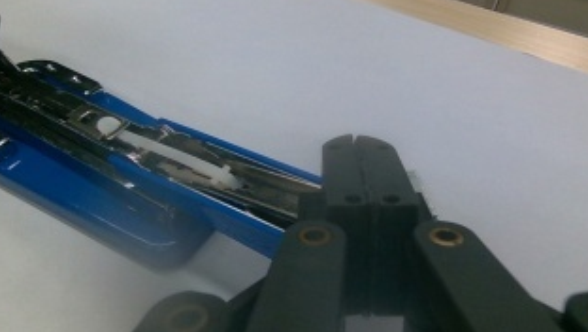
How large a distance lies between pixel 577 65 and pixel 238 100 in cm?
25.0

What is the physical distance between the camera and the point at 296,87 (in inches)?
8.66

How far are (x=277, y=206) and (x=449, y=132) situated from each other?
0.122 metres

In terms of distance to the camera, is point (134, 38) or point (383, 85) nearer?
point (383, 85)

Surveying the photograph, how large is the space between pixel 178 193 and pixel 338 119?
0.320ft

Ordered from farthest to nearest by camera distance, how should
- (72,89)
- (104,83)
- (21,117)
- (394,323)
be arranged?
(104,83) → (72,89) → (21,117) → (394,323)

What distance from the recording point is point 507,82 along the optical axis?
23.0 cm

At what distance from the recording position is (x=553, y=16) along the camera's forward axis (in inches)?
45.58

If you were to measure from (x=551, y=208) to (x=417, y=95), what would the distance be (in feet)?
0.285

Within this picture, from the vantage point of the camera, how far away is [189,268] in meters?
0.147

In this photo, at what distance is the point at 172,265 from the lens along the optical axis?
0.478ft

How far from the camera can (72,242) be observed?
0.153 m

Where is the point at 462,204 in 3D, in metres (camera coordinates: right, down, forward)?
(0.071, 0.016, 0.168)

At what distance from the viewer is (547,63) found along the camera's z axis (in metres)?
0.247

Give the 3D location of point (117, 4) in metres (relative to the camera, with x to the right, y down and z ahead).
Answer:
(-0.119, -0.109, 0.277)

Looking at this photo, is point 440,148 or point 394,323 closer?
point 394,323

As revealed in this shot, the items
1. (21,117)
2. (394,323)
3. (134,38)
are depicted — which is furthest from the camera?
(134,38)

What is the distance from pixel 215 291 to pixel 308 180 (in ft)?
0.175

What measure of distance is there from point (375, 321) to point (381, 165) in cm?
6.8

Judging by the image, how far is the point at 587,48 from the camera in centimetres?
30.1

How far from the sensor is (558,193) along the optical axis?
6.81 inches

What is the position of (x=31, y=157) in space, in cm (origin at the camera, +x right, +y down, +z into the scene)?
(-10.3, -0.4, 16.6)

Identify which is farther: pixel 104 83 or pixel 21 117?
pixel 104 83
